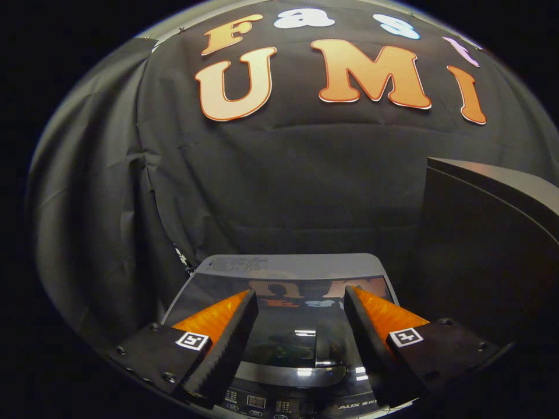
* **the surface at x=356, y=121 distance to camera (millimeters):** 438
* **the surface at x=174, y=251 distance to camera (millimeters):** 702
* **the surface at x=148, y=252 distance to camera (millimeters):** 593
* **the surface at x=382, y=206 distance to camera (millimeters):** 531
